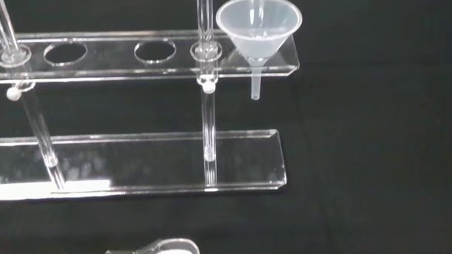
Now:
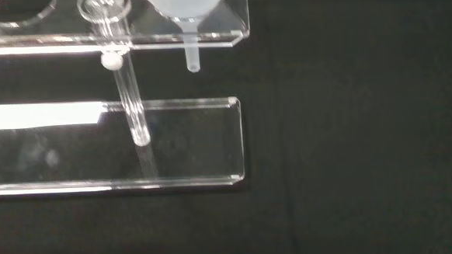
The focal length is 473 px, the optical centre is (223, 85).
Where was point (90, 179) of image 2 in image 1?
[174, 182]
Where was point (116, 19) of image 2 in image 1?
[212, 59]
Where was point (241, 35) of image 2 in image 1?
[294, 68]
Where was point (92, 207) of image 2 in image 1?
[177, 201]
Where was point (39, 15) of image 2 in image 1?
[168, 57]
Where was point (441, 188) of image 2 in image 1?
[431, 192]
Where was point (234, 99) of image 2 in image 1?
[274, 131]
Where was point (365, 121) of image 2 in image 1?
[373, 147]
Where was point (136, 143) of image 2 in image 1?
[206, 159]
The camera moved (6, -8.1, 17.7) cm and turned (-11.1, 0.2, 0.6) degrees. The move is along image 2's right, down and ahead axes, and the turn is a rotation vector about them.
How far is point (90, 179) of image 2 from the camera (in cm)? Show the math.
Same point in image 1: (174, 182)
Lens distortion: small
Corrected for the turn = (174, 182) rotated by (11.1, -0.2, -0.6) degrees = (174, 90)
Shift in y = 90 - 179 = -89 px
Pixels from centre = 90 - 85 = 5 px
Depth = (focal length · move down - pixels from centre · move ahead) / shift = (473 · (-8.1) - 5 · 17.7) / (-89) = (-3831.3 - 88.5) / (-89) = -3919.8 / (-89) = 44.0 cm
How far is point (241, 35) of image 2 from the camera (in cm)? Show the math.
Same point in image 1: (294, 68)
Lens distortion: small
Corrected for the turn = (294, 68) rotated by (11.1, -0.2, -0.6) degrees = (293, -26)
Shift in y = -26 - 35 = -61 px
Pixels from centre = -26 - 85 = -111 px
Depth = (focal length · move down - pixels from centre · move ahead) / shift = (473 · (-8.1) - (-111) · 17.7) / (-61) = (-3831.3 - (-1964.7)) / (-61) = -1866.6 / (-61) = 30.6 cm
